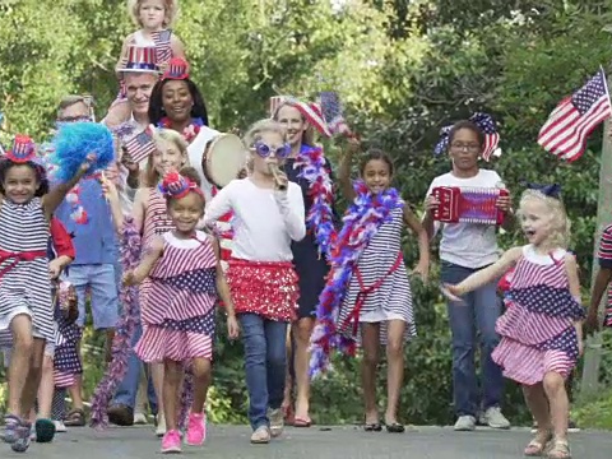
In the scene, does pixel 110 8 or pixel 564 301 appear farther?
pixel 110 8

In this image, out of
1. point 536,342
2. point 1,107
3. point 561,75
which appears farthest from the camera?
point 1,107

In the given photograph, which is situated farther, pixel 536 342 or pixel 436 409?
pixel 436 409

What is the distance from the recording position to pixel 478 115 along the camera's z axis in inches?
633

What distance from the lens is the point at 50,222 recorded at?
1320 cm

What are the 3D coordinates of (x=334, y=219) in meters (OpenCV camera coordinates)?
(0.20, -0.07, 15.55)

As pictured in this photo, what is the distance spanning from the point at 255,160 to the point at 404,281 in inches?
62.4

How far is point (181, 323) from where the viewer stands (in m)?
13.1

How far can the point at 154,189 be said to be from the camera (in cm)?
1452

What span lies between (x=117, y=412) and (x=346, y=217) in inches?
79.4

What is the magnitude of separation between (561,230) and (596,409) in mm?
8822

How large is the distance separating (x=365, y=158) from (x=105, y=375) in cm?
232

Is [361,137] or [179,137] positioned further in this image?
[361,137]

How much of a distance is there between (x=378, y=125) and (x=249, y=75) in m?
3.11

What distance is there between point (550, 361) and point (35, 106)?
1776 centimetres

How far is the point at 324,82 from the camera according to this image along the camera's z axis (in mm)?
35561

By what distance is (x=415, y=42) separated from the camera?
110 feet

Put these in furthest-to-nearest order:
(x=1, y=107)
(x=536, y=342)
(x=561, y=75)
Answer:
(x=1, y=107), (x=561, y=75), (x=536, y=342)

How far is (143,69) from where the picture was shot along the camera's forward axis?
15.6 m

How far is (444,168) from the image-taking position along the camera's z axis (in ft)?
106

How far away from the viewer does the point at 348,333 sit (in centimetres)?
1508

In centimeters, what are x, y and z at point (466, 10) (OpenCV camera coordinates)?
(235, -321, 3316)

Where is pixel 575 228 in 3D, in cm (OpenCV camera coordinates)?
(357, -1, 2987)
